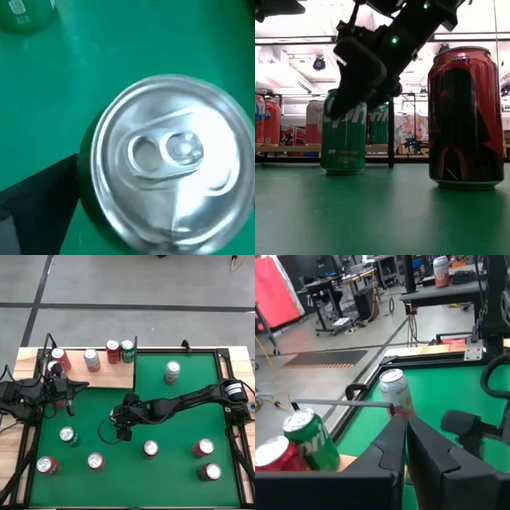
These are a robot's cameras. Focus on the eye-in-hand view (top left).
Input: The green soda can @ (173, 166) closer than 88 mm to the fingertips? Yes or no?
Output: yes
